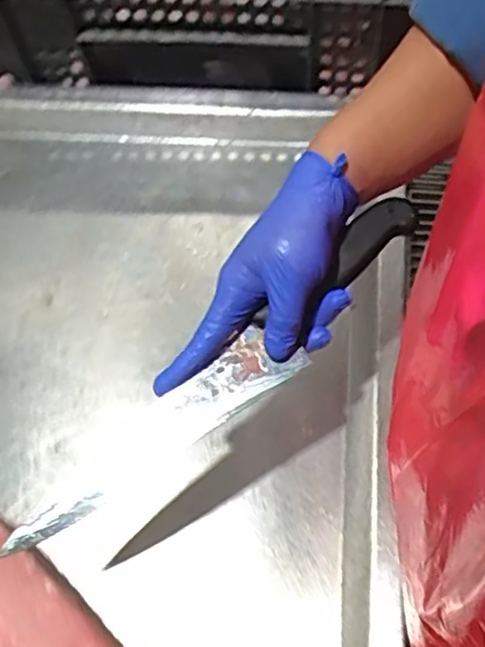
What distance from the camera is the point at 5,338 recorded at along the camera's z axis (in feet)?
2.168

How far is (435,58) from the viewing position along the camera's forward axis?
0.441 metres

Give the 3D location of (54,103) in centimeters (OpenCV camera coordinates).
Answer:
(-19.4, -22.2, 75.6)

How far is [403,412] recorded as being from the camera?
16.68 inches

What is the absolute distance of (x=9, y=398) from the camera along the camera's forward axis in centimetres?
63.6

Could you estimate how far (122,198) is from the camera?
721 millimetres

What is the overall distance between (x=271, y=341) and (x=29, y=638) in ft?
0.957

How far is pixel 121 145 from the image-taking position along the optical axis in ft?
2.448

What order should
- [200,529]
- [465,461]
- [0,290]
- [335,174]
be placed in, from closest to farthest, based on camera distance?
[465,461]
[335,174]
[200,529]
[0,290]

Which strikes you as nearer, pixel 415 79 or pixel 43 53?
pixel 415 79

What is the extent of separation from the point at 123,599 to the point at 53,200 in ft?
1.325

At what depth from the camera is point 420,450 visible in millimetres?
385

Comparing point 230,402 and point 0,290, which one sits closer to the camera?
point 230,402

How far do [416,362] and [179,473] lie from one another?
258 millimetres

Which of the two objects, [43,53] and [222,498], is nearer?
[222,498]

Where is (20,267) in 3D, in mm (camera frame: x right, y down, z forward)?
(-219, -49, 693)

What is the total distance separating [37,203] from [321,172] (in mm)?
379

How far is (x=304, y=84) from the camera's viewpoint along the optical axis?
0.735 m

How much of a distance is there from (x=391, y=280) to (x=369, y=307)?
0.105 ft

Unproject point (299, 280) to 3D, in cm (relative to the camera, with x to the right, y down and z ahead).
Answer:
(3.7, -2.4, 42.5)

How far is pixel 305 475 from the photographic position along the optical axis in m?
0.565

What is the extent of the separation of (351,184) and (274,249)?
7.0cm

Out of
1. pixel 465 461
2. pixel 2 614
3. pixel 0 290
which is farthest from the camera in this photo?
pixel 0 290
